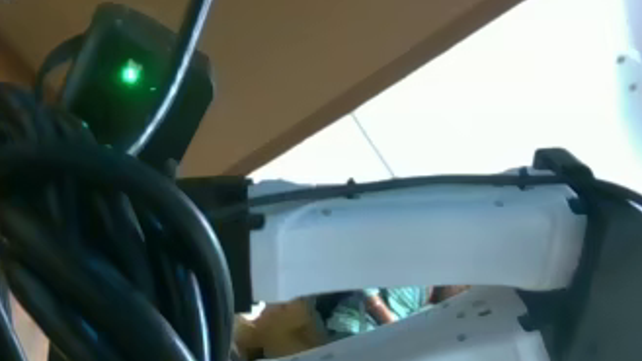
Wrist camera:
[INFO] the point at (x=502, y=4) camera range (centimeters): 88.6
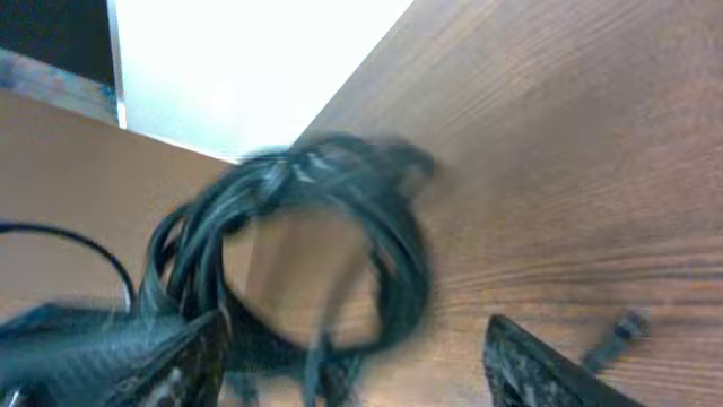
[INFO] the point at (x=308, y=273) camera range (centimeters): 55.7
